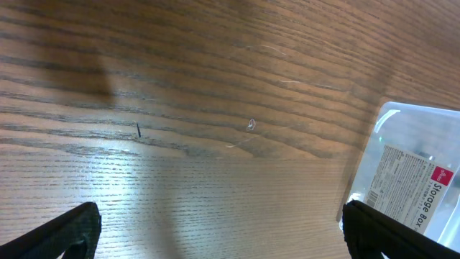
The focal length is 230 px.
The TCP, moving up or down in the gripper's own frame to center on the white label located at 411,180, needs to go 5.7 cm down.
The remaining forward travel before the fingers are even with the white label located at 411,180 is 9.2 cm.
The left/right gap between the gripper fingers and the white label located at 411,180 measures 15.9 cm right.
